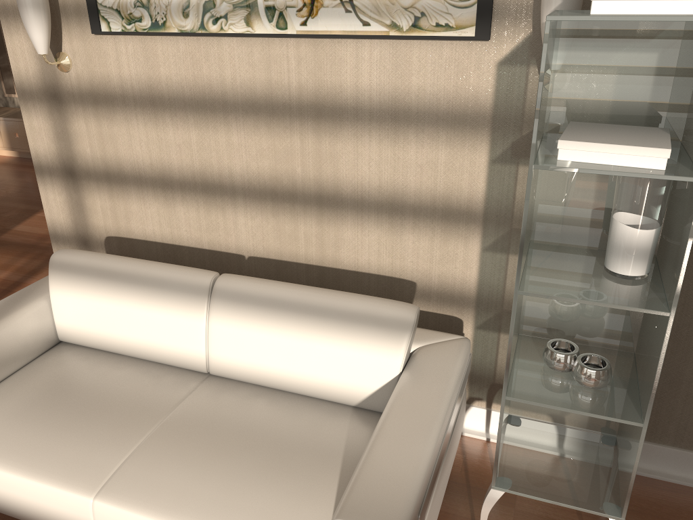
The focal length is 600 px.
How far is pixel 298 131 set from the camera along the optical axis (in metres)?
2.22

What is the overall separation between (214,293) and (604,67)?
4.56 ft

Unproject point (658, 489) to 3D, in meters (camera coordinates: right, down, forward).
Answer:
(1.12, 0.83, 2.16)

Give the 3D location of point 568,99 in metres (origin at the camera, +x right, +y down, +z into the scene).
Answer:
(0.59, -0.43, 1.60)

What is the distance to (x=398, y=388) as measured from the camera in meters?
1.78

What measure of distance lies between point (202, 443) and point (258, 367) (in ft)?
1.09

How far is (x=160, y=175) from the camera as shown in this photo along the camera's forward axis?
2.52 meters

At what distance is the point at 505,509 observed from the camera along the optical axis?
2.09m

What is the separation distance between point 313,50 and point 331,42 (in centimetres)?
7

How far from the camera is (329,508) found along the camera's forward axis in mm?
1601

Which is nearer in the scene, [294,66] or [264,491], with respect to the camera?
[264,491]

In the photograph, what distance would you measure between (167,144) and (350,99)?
32.5 inches

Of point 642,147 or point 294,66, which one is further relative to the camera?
point 294,66

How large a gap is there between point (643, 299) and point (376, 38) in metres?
1.17

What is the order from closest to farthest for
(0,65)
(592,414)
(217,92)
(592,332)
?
1. (592,414)
2. (592,332)
3. (217,92)
4. (0,65)

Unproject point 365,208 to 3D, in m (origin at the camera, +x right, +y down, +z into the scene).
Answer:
(0.07, -0.19, 2.25)

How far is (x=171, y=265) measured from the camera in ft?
7.22

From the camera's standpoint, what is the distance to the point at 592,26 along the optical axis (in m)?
1.52

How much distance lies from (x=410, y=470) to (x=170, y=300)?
1096mm

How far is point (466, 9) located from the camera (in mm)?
1849

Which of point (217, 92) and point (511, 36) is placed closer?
point (511, 36)

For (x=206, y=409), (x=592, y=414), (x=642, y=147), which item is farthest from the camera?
(x=206, y=409)

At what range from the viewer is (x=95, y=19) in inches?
90.9
